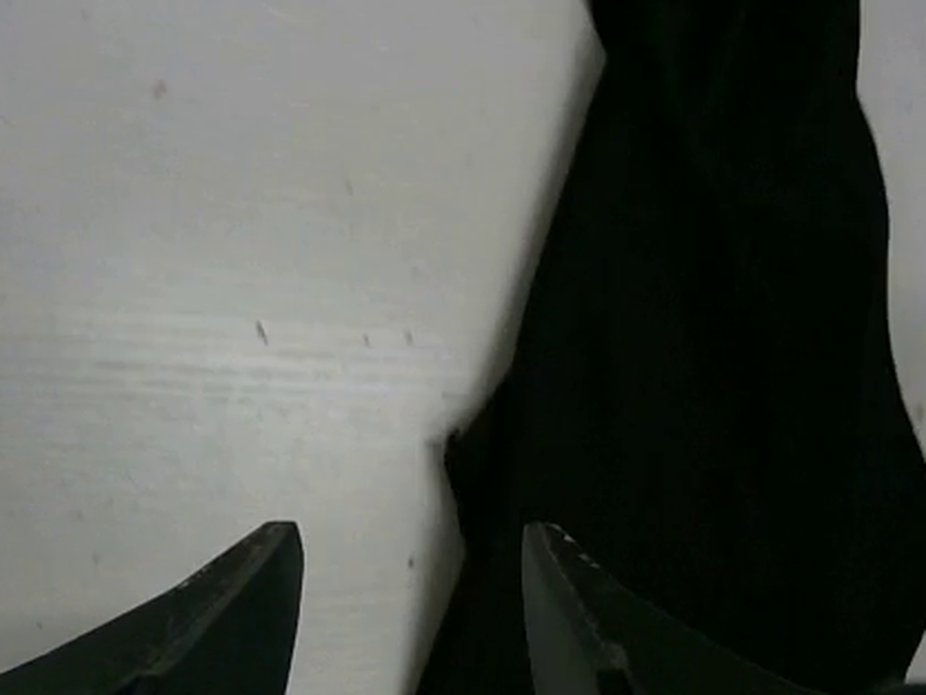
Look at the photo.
> how far is the dark fabric seen at column 696, row 411 in front of gripper along the direction its pointing
About 11.7 centimeters
> How far should you strafe to line up with the dark fabric seen at column 696, row 411?
9.5 centimeters right
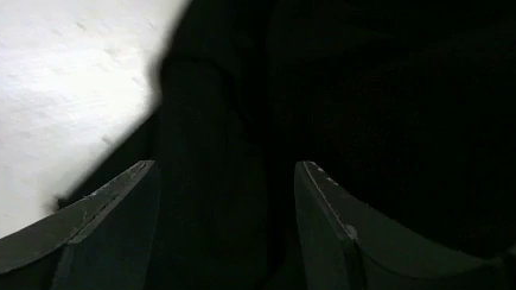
> how far is the dark fabric seen at column 310, row 65 in front of gripper along the direction its pointing
About 13.2 centimeters
> How far should you strafe to line up with the dark fabric seen at column 310, row 65?
5.0 centimeters right
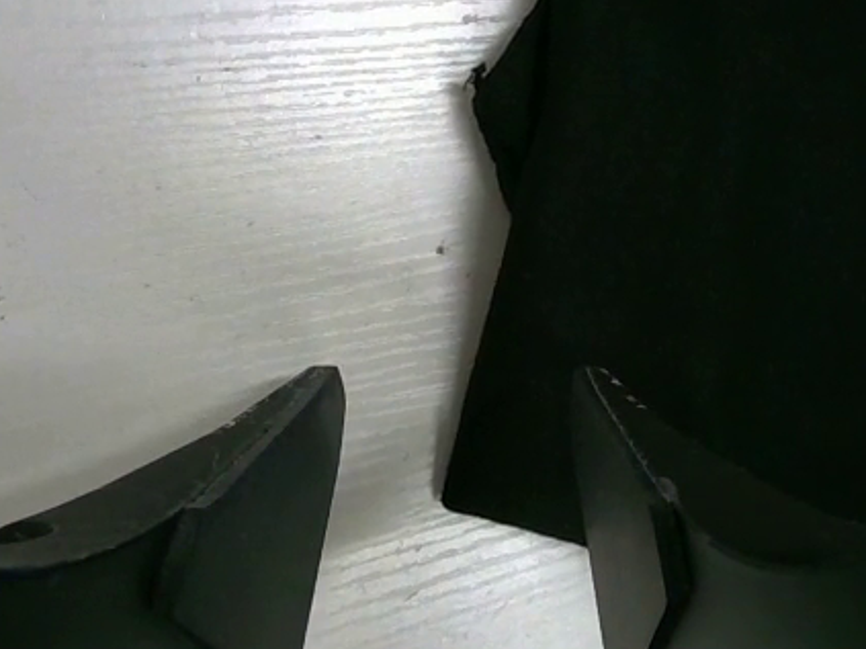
> how far is the dark fabric seen at column 813, row 117 in front of gripper along the direction its pointing
About 8.2 centimeters
> How far should you strafe to line up with the dark fabric seen at column 813, row 117?
9.0 centimeters right
